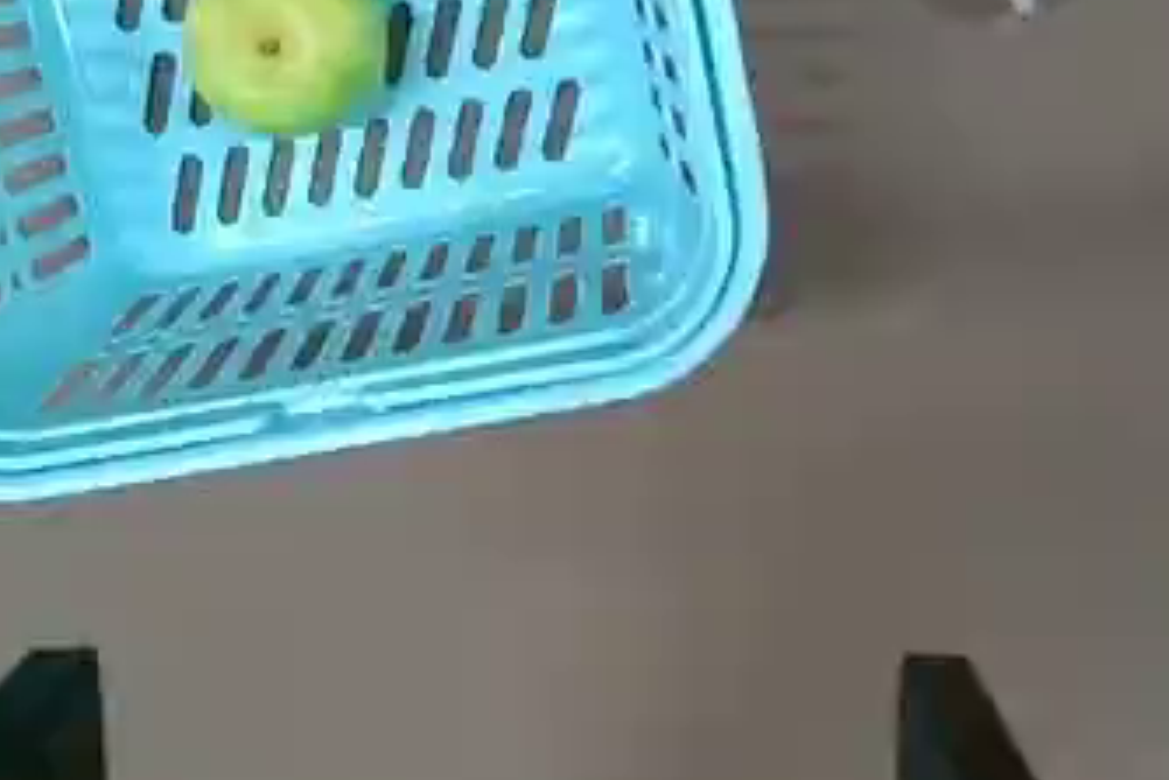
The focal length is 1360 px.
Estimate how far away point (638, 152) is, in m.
0.60
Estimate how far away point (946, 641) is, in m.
0.66
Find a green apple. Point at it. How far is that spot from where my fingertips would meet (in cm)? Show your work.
Where the fingertips would meet: pixel (508, 676), depth ≈ 15.6 cm
Green apple: pixel (288, 40), depth ≈ 54.2 cm
Forward = object depth - fingertip depth = 54.2 - 15.6 = 38.6 cm
Right of the fingertips ≈ -10.8 cm
Down from the fingertips ≈ -12.9 cm
Total distance = √(forward² + right² + down²) = √(38.6² + (-10.8)² + (-12.9)²) = 42.1 cm
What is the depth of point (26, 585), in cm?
67.3
